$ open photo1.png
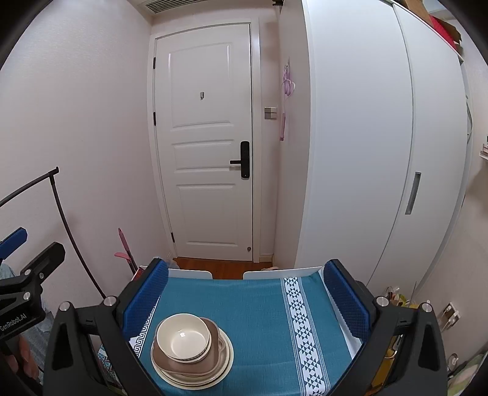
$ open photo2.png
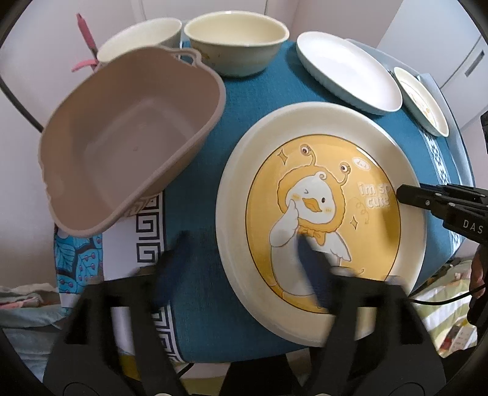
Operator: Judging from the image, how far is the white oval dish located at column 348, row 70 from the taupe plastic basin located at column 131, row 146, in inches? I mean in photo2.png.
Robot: 13.3
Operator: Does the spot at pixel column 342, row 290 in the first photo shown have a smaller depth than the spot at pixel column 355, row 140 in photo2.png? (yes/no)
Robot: yes
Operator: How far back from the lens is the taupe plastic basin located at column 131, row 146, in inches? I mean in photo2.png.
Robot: 6.4
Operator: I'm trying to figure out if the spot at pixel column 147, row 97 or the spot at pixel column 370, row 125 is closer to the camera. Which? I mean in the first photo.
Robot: spot at pixel column 370, row 125
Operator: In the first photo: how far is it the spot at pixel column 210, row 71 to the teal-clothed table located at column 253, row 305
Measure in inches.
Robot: 54.9
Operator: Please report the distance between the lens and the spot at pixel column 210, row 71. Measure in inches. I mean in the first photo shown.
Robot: 41.9
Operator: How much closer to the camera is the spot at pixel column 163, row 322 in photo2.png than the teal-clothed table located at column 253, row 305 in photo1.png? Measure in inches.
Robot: 14.7
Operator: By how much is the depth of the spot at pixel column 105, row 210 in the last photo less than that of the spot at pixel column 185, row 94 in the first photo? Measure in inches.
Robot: 40.1
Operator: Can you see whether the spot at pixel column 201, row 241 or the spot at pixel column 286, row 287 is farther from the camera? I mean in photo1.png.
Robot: spot at pixel column 201, row 241
